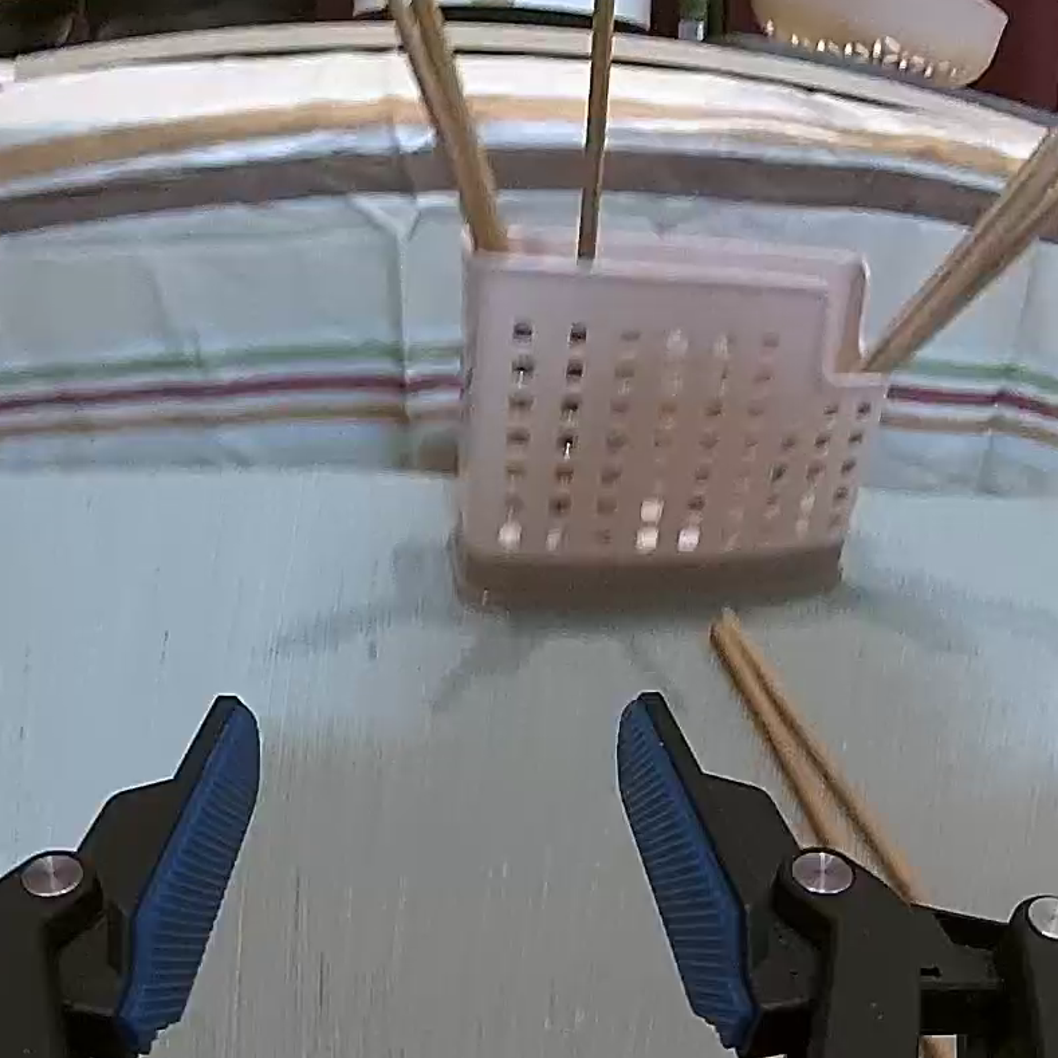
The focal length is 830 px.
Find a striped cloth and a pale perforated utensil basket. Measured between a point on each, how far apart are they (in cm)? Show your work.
Striped cloth: at (32, 263), depth ≈ 49.5 cm
Pale perforated utensil basket: at (665, 415), depth ≈ 31.3 cm
Difference in the image plane ≈ 38.6 cm
Depth difference = 49.5 - 31.3 = 18.2 cm
Straight-line distance = √(difference in the image plane² + depth difference²) = √(38.6² + 18.2²) = 42.7 cm
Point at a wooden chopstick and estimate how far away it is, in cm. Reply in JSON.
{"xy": [837, 814], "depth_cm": 24.2}
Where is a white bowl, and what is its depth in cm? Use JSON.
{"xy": [889, 15], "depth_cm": 46.5}
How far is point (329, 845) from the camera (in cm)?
23.6
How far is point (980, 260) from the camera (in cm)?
27.2
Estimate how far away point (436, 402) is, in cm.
53.2
